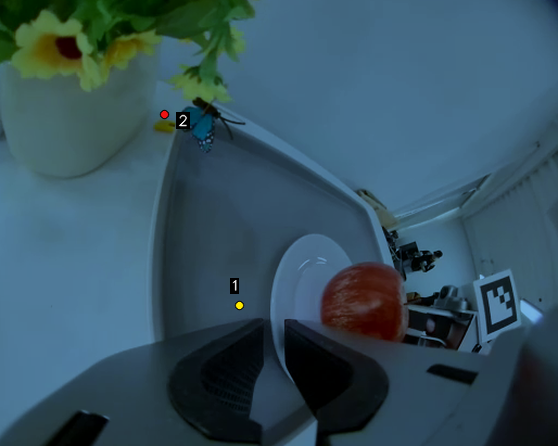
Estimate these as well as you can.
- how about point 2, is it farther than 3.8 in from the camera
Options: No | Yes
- Yes
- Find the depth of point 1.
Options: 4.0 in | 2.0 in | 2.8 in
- 4.0 in
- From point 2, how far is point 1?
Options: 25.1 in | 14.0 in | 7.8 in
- 7.8 in
